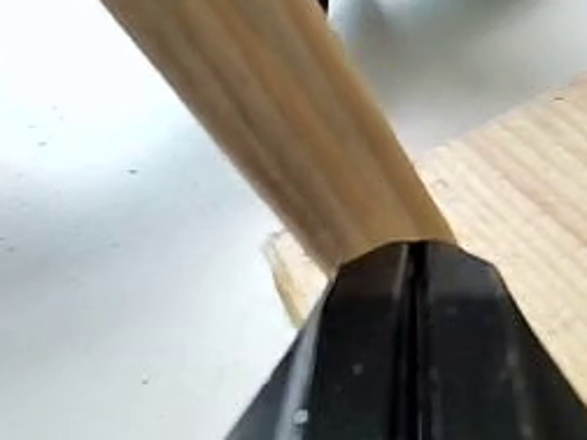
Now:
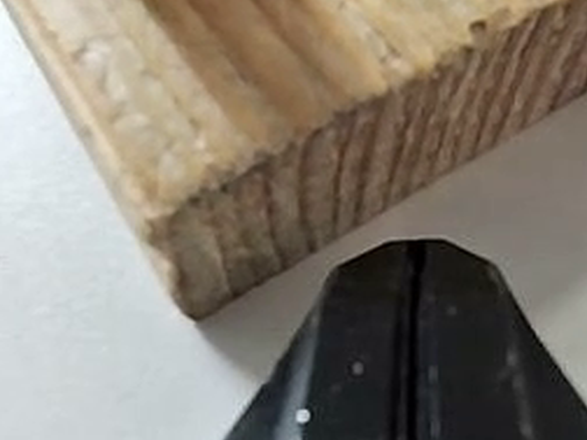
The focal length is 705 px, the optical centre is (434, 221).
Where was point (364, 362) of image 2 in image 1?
on the gripper
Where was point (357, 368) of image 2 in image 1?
on the gripper
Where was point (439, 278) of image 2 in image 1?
on the gripper
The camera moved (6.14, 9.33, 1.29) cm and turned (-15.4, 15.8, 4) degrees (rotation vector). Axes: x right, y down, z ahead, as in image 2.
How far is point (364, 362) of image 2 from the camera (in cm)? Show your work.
Match in image 1: it moves with the camera, so can't triangulate
Depth ~ 7.3 cm
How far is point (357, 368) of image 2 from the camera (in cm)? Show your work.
Match in image 1: it moves with the camera, so can't triangulate
Depth ~ 7.2 cm
